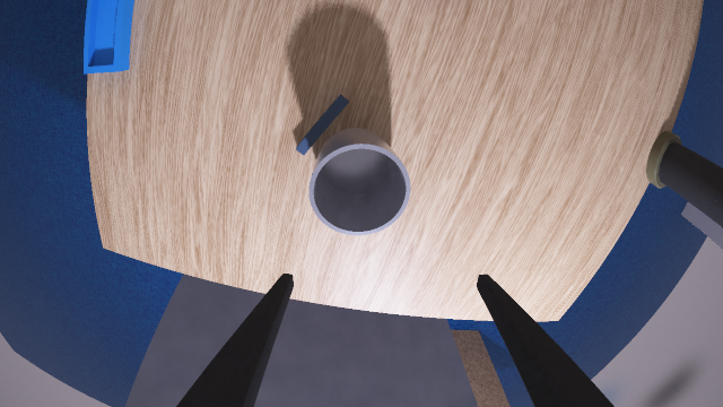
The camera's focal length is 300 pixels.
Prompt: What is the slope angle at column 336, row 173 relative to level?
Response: About 0 deg

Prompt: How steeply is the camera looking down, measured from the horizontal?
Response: About 61 deg

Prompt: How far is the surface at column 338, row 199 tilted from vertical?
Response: About 5 deg

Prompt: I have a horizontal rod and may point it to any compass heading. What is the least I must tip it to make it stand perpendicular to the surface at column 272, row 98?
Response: About 90 deg

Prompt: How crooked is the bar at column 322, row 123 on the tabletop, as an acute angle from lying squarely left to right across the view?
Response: About 48 deg

